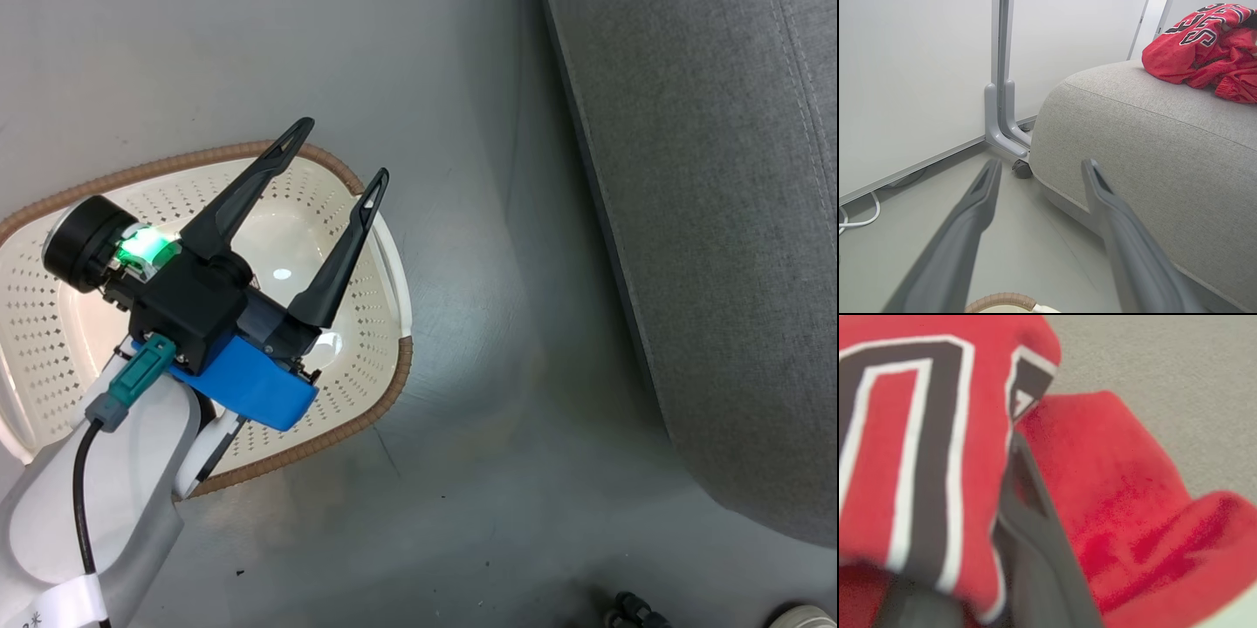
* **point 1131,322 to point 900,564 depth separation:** 0.379 meters.
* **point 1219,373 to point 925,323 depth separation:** 0.312 meters.
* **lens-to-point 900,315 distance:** 0.093 meters.
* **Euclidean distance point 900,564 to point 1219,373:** 0.386 meters.
